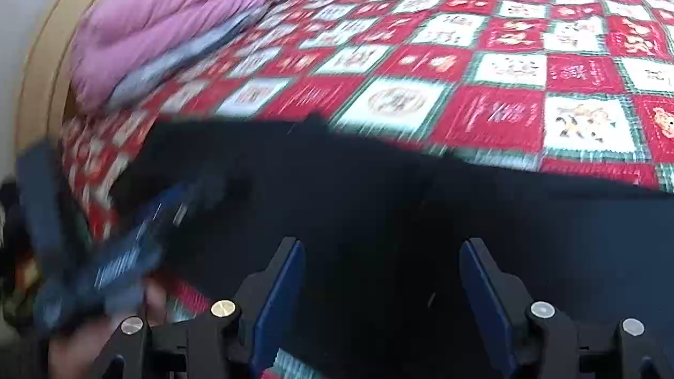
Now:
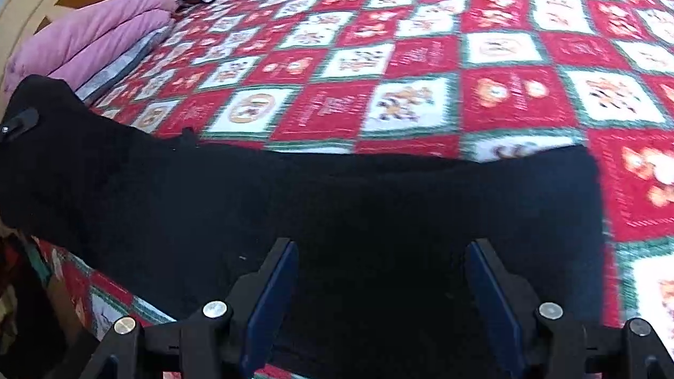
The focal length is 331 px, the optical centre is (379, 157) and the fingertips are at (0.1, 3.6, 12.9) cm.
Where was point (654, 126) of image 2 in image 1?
out of view
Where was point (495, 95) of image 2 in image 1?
[672, 126]
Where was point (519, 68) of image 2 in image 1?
out of view
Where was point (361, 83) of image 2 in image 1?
[525, 93]
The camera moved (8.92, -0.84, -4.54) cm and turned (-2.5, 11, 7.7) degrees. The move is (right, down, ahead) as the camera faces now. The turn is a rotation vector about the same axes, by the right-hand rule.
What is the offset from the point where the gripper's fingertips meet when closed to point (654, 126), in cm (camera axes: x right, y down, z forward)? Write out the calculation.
Same point in image 1: out of view, so can't triangulate
Estimated depth ≈ 19.2 cm
Right of the camera ≈ 21.8 cm
Down from the camera ≈ -2.5 cm
Offset = (right, down, depth) - fingertips = (21.8, -2.5, 19.2) - (0.1, 3.6, 12.9) = (21.7, -6.1, 6.3) cm
Between the fingers? no
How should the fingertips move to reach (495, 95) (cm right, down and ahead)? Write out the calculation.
Same point in image 1: (672, 126)
Lens distortion: too large to triangulate
Estimated depth ≈ 26.7 cm
Right of the camera ≈ 9.9 cm
Down from the camera ≈ -5.3 cm
Offset = (right, down, depth) - fingertips = (9.9, -5.3, 26.7) - (0.1, 3.6, 12.9) = (9.8, -8.9, 13.8) cm
Between the fingers? no
